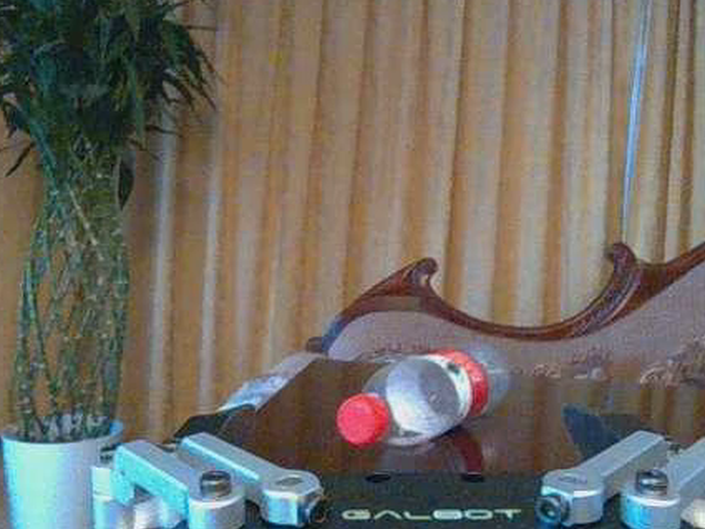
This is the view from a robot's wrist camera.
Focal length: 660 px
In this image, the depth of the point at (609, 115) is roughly 231.3 centimetres.
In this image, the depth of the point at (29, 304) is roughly 186.6 centimetres.
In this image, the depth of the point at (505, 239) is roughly 240.4 centimetres.
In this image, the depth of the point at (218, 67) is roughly 250.3 centimetres.
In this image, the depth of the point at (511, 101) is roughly 237.0 centimetres.
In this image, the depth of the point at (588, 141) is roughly 232.5 centimetres.
